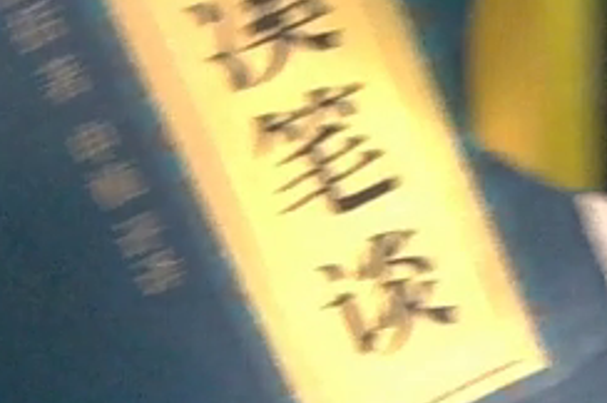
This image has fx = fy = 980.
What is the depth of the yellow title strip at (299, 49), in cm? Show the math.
True size: about 3.1 cm
Endpoints: (163, 114), (399, 2)
Apparent size = sqrt((399 - 163)^2 + (114 - 2)^2) = 261 px
Depth = focal length * true size / apparent size = 980 * 3.1 / 261 = 11.6 cm
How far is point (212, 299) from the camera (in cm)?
11.5
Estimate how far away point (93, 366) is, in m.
0.114
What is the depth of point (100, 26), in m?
0.108
